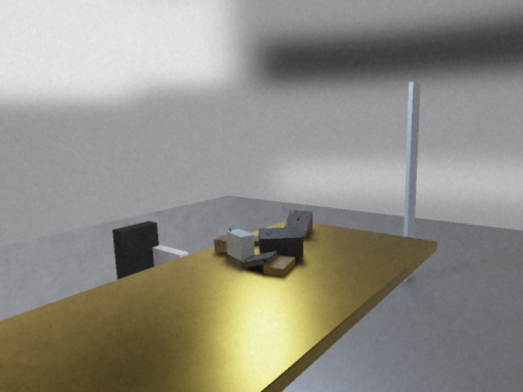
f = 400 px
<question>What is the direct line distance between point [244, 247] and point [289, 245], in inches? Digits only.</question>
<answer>4.9</answer>
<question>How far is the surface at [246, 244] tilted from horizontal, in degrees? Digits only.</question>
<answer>90</answer>
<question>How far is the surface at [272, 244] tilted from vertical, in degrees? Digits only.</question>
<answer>1</answer>
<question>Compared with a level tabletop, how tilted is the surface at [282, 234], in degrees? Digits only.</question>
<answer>2</answer>
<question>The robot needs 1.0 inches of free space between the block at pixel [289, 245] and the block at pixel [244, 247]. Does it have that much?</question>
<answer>No.</answer>
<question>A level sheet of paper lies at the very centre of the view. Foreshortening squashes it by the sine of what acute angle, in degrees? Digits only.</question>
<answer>10</answer>
